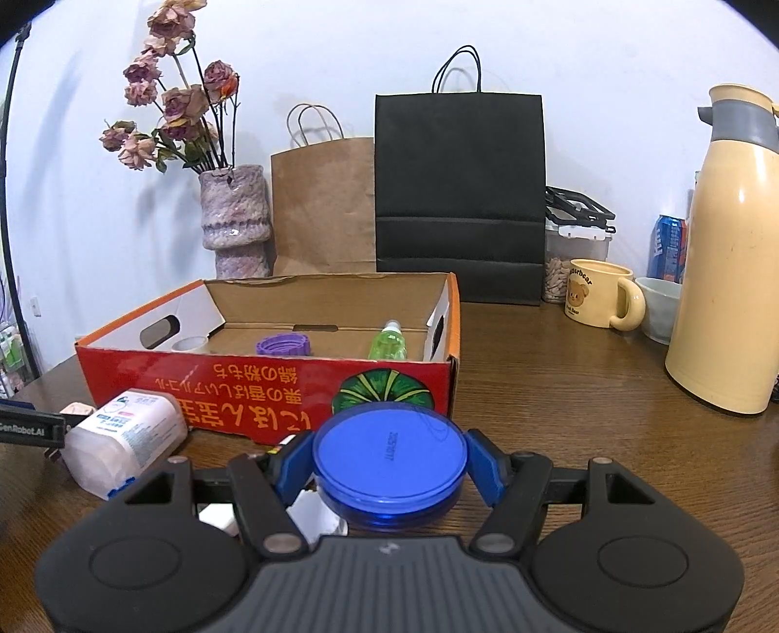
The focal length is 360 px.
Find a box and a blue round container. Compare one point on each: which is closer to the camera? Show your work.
Box: pixel (228, 390), depth ~ 21.9 cm
Blue round container: pixel (390, 464), depth ~ 12.0 cm
Depths: 12.0 < 21.9
Answer: blue round container
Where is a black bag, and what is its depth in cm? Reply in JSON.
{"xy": [461, 163], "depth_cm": 47.0}
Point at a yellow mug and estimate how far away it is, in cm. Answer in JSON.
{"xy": [604, 297], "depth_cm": 41.6}
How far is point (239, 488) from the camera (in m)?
0.075
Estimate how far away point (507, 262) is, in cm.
50.9
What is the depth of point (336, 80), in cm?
53.5
